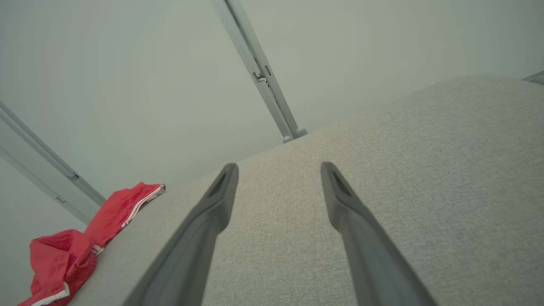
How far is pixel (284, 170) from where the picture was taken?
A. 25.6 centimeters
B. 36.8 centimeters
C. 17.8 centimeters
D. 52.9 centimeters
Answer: B
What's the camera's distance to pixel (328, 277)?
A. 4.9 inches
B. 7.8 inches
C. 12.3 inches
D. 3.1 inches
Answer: B
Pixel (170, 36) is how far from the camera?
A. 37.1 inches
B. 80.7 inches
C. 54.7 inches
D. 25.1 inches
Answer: D
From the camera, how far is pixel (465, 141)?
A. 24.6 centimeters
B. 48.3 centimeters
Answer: A
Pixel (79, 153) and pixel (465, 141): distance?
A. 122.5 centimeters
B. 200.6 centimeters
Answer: A
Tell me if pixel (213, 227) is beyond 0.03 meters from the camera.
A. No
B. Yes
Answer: B
